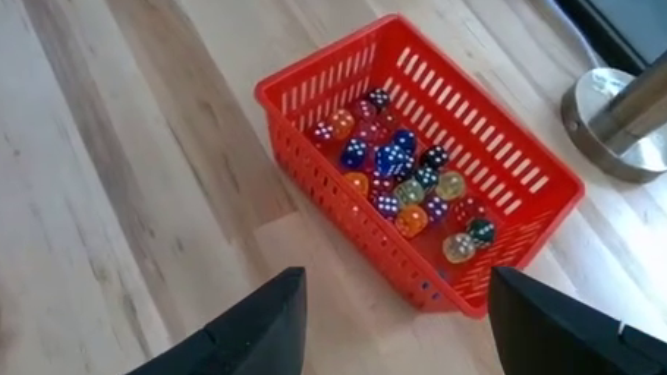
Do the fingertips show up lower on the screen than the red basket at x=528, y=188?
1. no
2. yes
2
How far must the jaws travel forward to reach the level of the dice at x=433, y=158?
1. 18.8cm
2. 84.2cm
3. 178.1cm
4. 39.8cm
1
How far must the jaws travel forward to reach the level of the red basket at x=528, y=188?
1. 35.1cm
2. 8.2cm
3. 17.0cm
3
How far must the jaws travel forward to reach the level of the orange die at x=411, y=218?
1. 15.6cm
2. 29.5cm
1
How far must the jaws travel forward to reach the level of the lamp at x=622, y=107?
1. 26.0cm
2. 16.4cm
1
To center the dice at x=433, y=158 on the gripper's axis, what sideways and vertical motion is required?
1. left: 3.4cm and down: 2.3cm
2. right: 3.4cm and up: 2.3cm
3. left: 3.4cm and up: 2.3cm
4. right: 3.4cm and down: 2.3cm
4
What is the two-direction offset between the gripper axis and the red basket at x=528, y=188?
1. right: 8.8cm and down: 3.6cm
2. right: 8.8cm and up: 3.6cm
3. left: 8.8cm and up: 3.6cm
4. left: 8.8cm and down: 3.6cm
1
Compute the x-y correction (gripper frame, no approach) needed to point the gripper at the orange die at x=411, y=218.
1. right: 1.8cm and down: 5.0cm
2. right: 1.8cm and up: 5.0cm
1
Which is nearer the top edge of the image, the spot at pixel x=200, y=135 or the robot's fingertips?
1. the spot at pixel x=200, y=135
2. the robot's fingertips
1
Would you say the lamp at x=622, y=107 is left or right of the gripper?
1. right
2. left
1
